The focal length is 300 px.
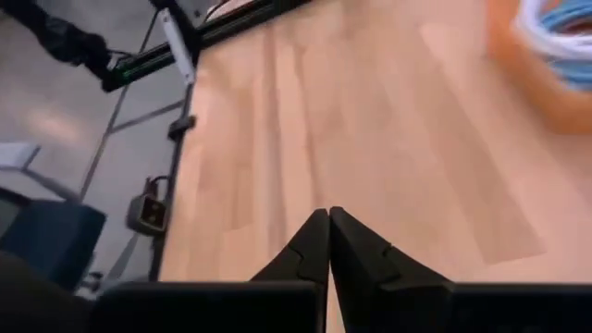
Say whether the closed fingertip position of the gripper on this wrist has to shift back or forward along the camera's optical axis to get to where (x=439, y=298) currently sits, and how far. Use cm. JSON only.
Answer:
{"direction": "back", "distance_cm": 7.3}

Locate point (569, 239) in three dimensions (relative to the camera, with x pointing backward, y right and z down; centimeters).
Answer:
(-24.9, 22.9, 5.9)

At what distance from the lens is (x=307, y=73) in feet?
1.635

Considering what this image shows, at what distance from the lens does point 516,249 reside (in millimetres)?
259

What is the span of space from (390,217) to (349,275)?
0.841 ft

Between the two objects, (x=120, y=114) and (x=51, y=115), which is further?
(x=51, y=115)

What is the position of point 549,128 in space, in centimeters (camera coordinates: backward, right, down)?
(-30.2, 25.7, -4.1)

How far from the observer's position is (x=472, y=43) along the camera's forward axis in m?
0.399

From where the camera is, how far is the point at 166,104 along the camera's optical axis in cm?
227.4

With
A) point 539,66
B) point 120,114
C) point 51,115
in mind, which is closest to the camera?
point 539,66

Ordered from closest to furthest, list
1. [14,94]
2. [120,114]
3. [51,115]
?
[120,114]
[51,115]
[14,94]

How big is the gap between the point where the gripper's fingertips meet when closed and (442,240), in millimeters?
224

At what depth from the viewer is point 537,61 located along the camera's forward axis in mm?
284

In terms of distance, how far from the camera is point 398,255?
0.228 ft

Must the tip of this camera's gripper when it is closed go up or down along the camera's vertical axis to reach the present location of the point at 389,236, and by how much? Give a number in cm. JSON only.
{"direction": "down", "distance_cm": 5.1}

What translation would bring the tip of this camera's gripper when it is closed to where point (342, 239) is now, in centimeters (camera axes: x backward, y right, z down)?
(2.8, 0.2, 0.1)

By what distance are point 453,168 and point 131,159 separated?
217.1 cm

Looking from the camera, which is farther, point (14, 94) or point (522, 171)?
point (14, 94)

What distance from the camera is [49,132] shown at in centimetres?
279.7

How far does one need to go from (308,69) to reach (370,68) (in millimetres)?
108

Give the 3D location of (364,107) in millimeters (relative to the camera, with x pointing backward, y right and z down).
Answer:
(-411, 93, -84)

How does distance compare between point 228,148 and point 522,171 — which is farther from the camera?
point 228,148

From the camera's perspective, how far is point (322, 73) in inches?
19.05

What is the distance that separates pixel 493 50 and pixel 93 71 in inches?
31.93

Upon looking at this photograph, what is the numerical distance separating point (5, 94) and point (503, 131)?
5194 millimetres

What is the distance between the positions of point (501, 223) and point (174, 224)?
0.399 m

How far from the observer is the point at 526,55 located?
0.981 ft
